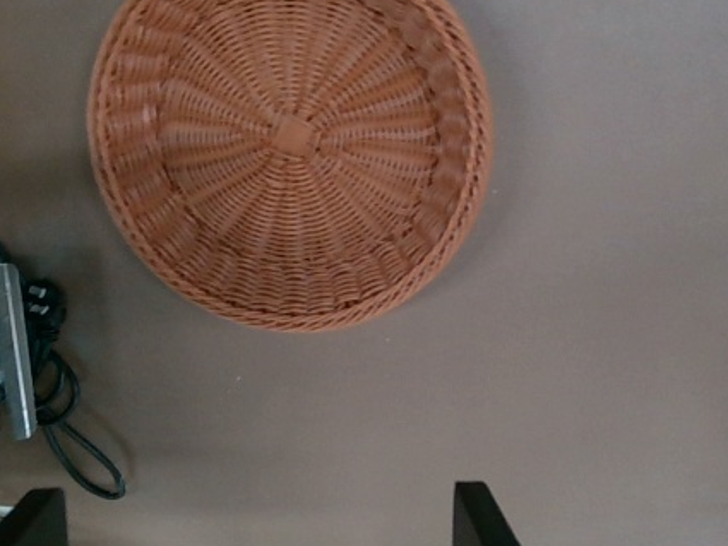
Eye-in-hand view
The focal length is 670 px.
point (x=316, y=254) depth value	21.5 inches.
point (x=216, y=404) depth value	24.3 inches.
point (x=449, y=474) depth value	24.6 inches.
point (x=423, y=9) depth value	17.1 inches.
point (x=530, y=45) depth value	19.4 inches.
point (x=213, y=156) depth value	20.6 inches.
